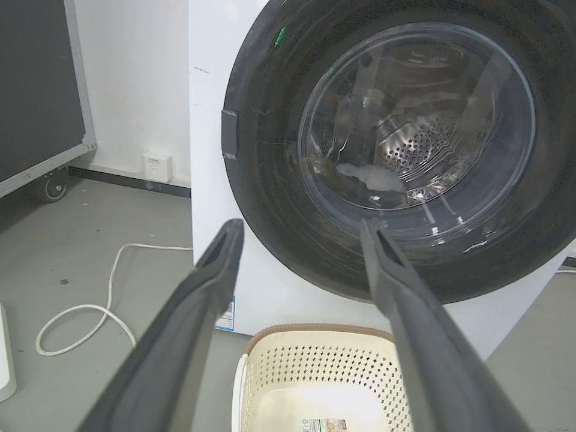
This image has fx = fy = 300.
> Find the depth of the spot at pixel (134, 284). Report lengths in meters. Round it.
0.77 m
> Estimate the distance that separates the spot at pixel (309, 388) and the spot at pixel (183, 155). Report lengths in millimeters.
862 mm
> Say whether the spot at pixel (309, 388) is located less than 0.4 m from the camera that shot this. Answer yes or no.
no
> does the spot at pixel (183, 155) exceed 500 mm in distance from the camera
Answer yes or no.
yes
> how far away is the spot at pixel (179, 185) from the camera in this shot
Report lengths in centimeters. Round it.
115 cm
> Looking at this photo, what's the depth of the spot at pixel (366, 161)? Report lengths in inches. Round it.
18 in
